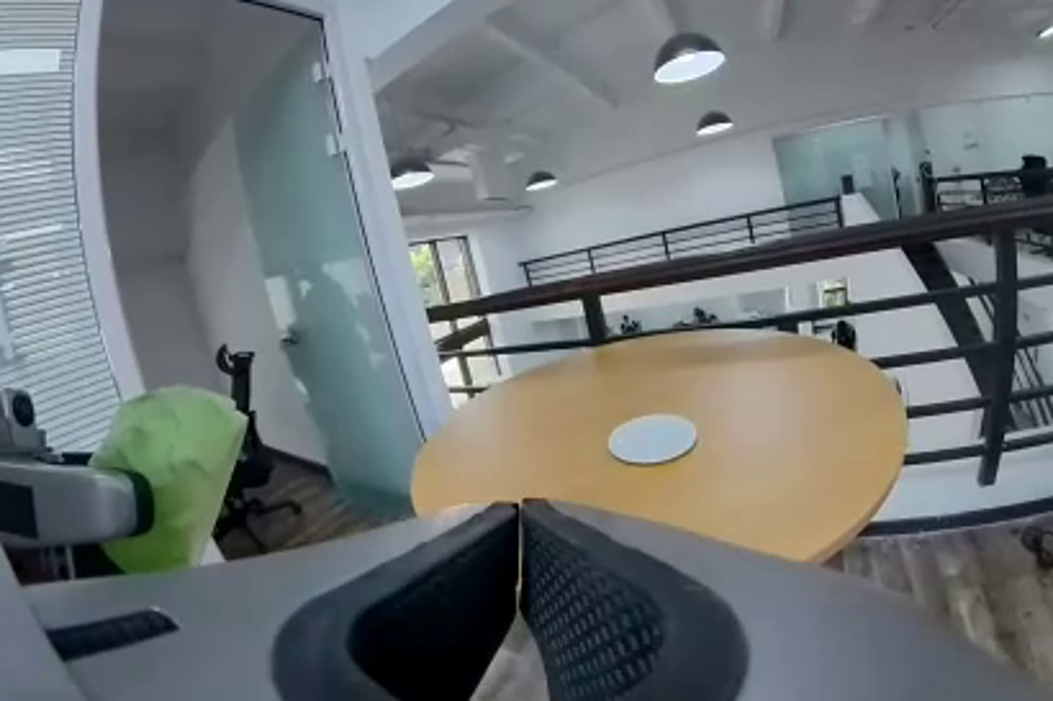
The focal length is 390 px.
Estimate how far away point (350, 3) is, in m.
1.451
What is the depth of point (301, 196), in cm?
161.6
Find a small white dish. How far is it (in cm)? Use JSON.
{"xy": [651, 440], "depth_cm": 64.2}
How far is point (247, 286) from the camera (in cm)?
213.5
